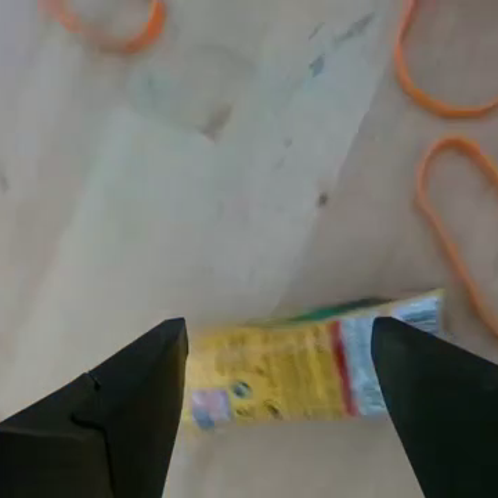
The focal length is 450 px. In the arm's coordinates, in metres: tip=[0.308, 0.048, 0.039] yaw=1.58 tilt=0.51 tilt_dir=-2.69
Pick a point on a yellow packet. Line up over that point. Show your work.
Yellow packet: at (313, 365)
Where the gripper would land: (297, 324)
Offset right in the image ≈ 0.005 m
Offset up in the image ≈ -0.012 m
Image right, in the arm's axes = (cos(yaw), sin(yaw)) = (cos(1.58), sin(1.58)) = (-0.009, 1.000)
Image up, in the arm's axes = (-sin(yaw), cos(yaw)) = (-1.000, -0.009)
Move = offset right · image right + offset up · image up = 0.005 · (-0.009, 1.000) + (-0.012) · (-1.000, -0.009) = (0.012, 0.005) m
Goal = tip + move = (0.308, 0.048) + (0.012, 0.005) = (0.320, 0.053) m
Length of the move = √(0.012² + 0.005²) = 0.013 m
Already lined up (within 0.02 m)? 0.013 < 0.02, so yes
